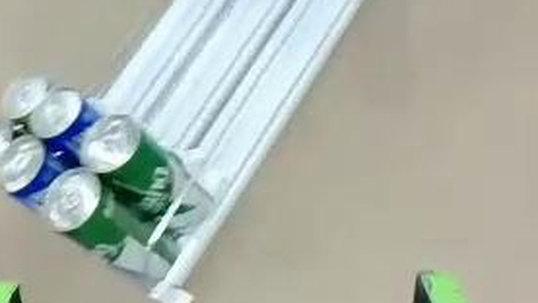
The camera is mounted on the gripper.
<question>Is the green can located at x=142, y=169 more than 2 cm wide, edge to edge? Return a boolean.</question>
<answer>true</answer>
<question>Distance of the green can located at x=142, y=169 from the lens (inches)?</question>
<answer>21.1 in</answer>
